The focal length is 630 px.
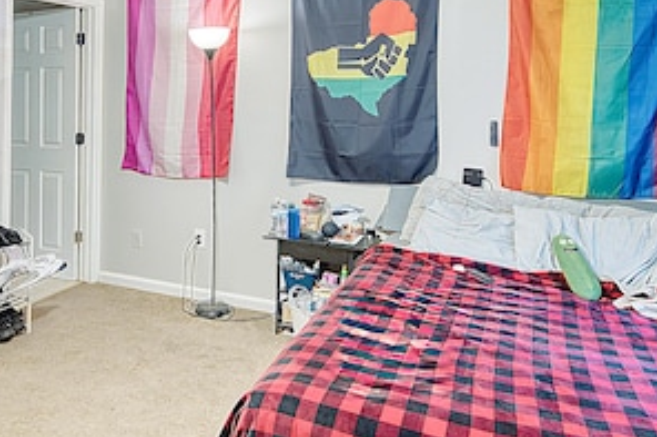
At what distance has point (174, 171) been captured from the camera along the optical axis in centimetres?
413

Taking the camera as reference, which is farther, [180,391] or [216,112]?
[216,112]

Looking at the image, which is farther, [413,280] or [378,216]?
[378,216]

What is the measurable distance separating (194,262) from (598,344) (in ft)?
8.81

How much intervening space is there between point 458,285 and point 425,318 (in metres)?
0.45

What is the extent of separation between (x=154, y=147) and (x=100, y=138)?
0.48 metres

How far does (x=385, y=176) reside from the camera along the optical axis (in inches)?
147

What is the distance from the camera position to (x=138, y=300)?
4.15 metres

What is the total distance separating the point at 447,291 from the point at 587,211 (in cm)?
106

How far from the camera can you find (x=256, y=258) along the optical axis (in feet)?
13.4

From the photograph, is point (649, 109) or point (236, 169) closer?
point (649, 109)

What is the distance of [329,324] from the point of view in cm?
205

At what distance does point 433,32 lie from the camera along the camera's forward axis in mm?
3505

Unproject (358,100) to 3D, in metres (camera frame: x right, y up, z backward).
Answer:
(0.15, 0.69, -3.68)

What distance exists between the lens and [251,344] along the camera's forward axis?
3.60 m

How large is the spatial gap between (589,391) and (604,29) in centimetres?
213

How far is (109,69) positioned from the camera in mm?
4222

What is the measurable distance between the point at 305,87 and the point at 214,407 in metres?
1.88

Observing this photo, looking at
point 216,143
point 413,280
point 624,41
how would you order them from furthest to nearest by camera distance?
point 216,143 > point 624,41 > point 413,280

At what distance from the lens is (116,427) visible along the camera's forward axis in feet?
8.66

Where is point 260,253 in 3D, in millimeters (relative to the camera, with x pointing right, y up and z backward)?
(-455, -214, -4067)

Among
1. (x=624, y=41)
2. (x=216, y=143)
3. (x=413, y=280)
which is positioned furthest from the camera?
(x=216, y=143)

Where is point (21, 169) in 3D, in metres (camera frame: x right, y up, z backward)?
(-2.33, 0.35, -4.40)
